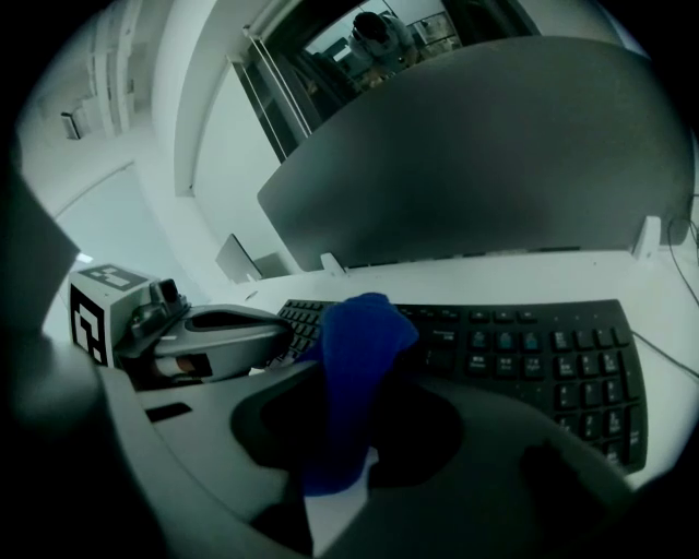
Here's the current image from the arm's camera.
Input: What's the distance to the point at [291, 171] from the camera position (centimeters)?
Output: around 25.4 cm
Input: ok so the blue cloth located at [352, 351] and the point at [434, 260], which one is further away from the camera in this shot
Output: the point at [434, 260]
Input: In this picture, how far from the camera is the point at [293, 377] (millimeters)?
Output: around 74 mm
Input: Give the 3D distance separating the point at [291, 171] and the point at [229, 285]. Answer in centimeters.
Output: around 141.0 cm
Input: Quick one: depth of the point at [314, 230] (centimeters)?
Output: around 32.2 cm
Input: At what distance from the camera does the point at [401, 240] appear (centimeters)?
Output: around 24.2 cm
